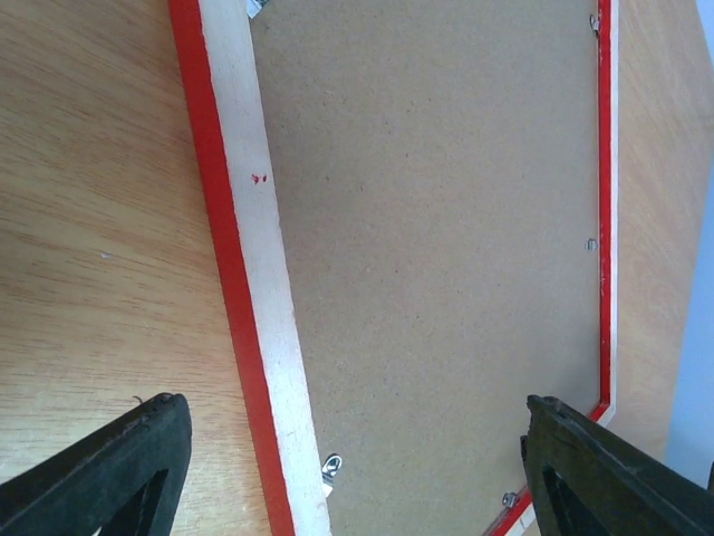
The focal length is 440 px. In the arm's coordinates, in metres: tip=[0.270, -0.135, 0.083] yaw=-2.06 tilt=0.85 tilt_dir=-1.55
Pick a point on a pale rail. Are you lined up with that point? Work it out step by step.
Pale rail: pixel (263, 279)
Spot straight below the gripper: (202, 350)
Offset right in the picture ≈ 0.015 m
Offset up in the picture ≈ 0.024 m
Picture right, in the arm's axes = (cos(yaw), sin(yaw)) = (cos(-2.06), sin(-2.06)) = (-0.470, -0.883)
Picture up, in the arm's axes = (-sin(yaw), cos(yaw)) = (0.883, -0.470)
Move = offset right × picture right + offset up × picture up = 0.015 × (-0.470, -0.883) + 0.024 × (0.883, -0.470) = (0.014, -0.025) m
Goal = tip + move = (0.270, -0.135) + (0.014, -0.025) = (0.284, -0.160) m
Distance to move = √(0.014² + (-0.025)²) = 0.029 m
Lined up (within 0.02 m)? 0.029 ≥ 0.02, so no
